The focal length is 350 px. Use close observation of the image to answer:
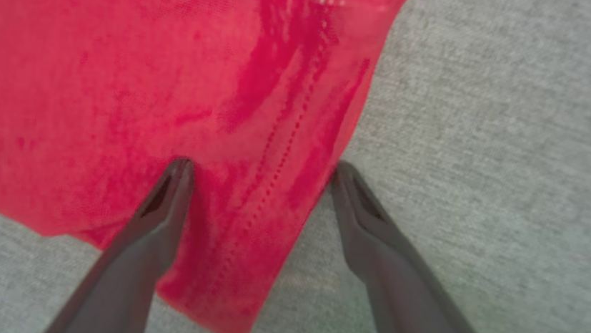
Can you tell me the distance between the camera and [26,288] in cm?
10.8

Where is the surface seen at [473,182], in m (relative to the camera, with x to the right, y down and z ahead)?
(0.044, 0.004, 0.094)

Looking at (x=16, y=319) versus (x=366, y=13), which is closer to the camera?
(x=366, y=13)

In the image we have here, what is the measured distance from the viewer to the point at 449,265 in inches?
3.91

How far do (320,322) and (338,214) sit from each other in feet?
0.115

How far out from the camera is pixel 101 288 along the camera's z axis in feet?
0.206

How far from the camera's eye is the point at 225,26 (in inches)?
3.42

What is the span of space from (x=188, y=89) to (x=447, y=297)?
0.246ft

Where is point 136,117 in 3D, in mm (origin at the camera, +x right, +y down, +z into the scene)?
(-44, -13, 93)

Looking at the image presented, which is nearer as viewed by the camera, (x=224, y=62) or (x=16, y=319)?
(x=224, y=62)

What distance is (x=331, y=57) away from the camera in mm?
86

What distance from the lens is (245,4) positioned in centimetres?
8.6

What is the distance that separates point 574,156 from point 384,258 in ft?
0.181

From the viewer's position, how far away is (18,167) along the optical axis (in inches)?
3.82

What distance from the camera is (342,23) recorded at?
8.3 cm

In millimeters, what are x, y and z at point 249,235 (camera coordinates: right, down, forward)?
(-13, 19, 98)

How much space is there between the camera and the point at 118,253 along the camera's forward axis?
0.070 m

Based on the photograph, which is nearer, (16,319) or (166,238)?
(166,238)

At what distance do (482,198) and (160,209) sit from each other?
3.13 inches

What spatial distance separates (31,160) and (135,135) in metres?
0.036

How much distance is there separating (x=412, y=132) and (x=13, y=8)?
0.115 m
